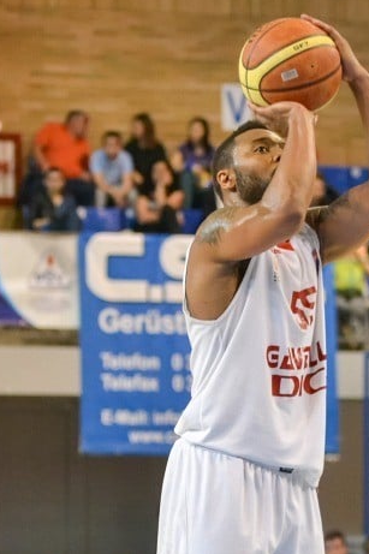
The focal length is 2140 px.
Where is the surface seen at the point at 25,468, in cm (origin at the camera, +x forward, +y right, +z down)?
(2430, -181, 217)

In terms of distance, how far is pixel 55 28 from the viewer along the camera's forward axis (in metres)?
25.0

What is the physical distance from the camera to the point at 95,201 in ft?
72.2

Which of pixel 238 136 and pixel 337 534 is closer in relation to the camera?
pixel 238 136

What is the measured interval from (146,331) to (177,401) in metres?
0.66

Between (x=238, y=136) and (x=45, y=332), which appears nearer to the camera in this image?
(x=238, y=136)

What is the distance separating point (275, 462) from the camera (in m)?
5.64

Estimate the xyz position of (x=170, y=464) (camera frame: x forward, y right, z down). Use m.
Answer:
(5.74, -0.04, 0.50)

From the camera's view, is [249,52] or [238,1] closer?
[249,52]

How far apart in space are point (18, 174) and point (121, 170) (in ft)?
7.18

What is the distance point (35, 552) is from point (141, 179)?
15.6 feet

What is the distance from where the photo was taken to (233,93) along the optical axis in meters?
24.6

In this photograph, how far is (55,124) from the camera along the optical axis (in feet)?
77.4

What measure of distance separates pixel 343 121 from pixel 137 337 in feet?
26.5

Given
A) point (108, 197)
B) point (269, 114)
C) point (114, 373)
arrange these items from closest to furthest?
point (269, 114) < point (114, 373) < point (108, 197)

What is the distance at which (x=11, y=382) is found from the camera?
19.8 metres

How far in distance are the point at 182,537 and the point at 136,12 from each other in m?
20.0

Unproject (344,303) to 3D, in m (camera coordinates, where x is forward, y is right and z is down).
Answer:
(20.73, 1.55, 0.26)

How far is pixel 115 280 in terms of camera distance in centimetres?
1835

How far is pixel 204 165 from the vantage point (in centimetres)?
2260

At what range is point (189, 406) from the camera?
227 inches

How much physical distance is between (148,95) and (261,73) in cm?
1944

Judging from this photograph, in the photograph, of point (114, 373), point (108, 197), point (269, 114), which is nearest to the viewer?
point (269, 114)
